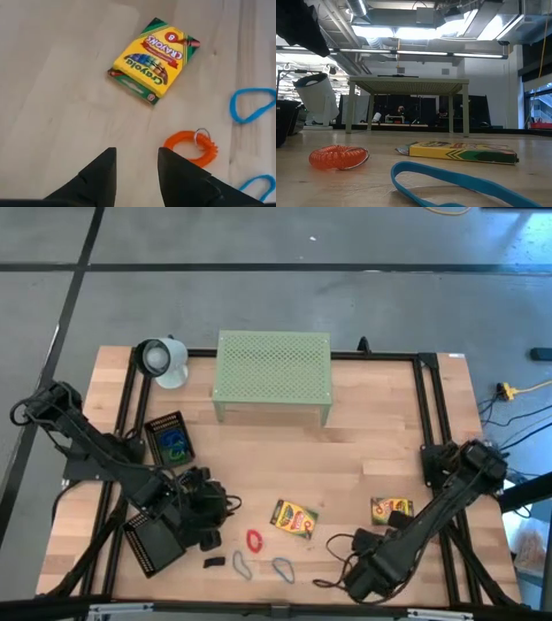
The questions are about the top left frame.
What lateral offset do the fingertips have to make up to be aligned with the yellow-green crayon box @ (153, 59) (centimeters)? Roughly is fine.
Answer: 3 centimeters right.
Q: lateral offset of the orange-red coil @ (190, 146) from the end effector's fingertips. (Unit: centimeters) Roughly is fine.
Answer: 7 centimeters right.
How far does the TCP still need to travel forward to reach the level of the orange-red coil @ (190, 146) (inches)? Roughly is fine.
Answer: ~5 inches.
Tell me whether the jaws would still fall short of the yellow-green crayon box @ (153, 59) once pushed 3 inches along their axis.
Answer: Yes.
